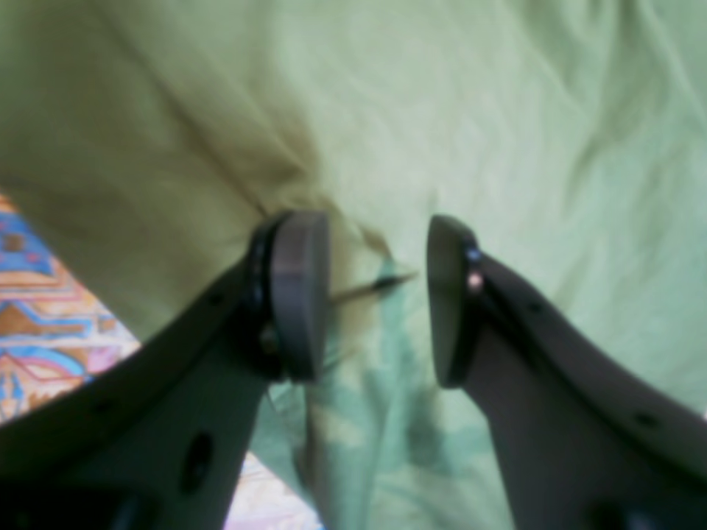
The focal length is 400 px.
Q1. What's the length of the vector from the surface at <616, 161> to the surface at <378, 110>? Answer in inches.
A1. 5.3

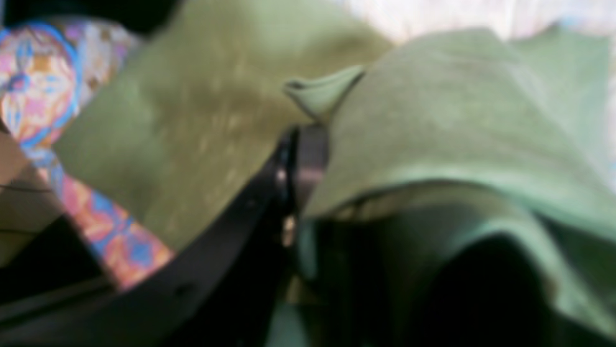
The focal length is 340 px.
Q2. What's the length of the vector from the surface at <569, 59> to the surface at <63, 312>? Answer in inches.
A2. 15.1

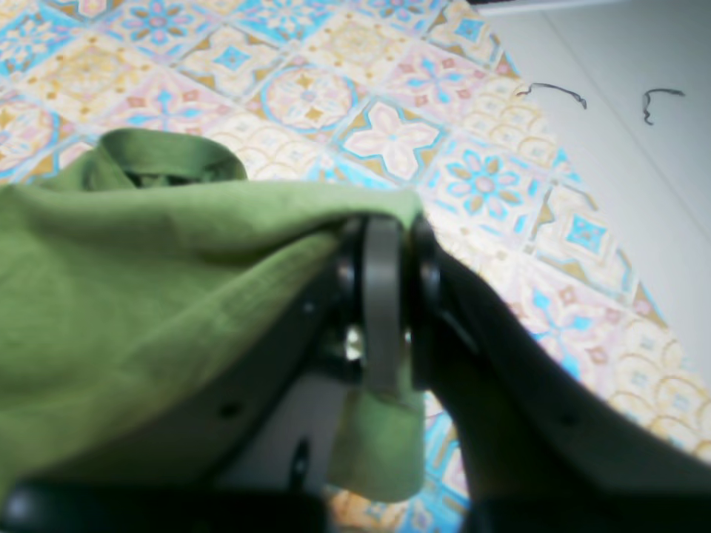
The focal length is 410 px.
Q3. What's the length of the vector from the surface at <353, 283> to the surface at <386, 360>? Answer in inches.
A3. 0.8

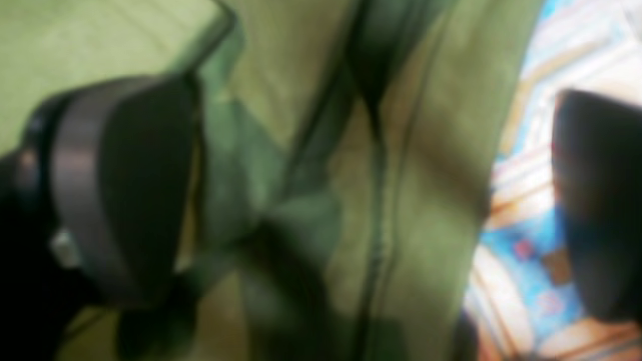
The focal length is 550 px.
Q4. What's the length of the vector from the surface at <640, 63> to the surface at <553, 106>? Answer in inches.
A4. 0.8

